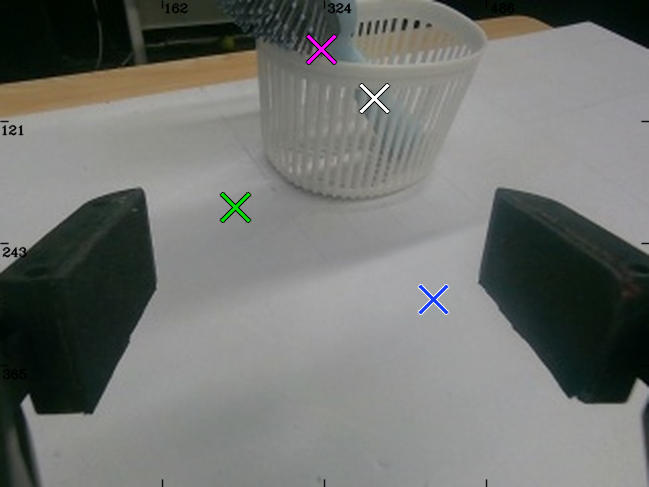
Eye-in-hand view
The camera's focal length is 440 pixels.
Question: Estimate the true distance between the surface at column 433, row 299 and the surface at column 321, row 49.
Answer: approx 0.146 metres

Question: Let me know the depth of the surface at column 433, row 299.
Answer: Somewhere near 0.246 metres.

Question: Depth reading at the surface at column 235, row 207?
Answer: Roughly 0.277 metres.

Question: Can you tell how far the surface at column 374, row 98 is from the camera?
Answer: 0.236 metres.

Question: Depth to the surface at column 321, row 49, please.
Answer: 0.228 metres from the camera.

